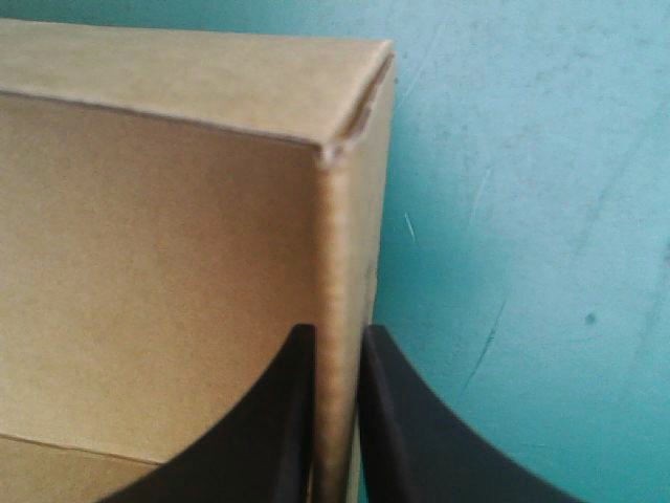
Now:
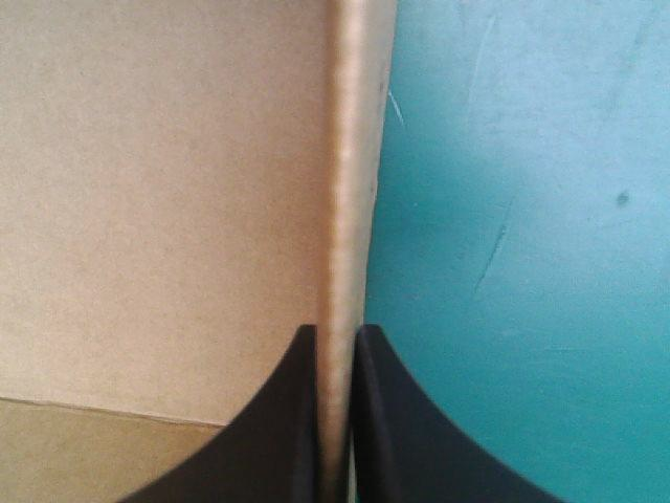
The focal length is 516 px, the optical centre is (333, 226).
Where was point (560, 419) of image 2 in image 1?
out of view
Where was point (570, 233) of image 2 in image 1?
[547, 343]
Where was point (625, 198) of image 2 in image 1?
[592, 319]
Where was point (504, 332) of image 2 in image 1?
[489, 425]
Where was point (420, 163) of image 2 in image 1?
[426, 273]
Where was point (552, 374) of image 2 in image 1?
[529, 467]
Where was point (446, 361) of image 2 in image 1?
hidden
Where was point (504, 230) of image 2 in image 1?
[492, 334]
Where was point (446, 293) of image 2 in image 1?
[441, 385]
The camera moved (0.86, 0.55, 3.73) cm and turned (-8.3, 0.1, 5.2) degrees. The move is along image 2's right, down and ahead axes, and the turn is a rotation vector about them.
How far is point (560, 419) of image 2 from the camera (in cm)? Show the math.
In image 1: out of view, so can't triangulate
Depth by eye ≈ 18.8 cm
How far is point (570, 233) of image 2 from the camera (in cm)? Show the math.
In image 1: (547, 343)
Lens distortion: small
Corrected for the turn = (547, 343) rotated by (8.3, -0.1, -5.2) degrees = (548, 247)
Parallax in x = 548 - 570 = -22 px
Pixels from centre = 548 - 333 = 215 px
Depth = (focal length · move right - pixels from centre · move ahead) / parallax = (516 · 0.86 - 215 · 3.73) / (-22) = (443.76 - 801.95) / (-22) = -358.19 / (-22) = 16.3 cm
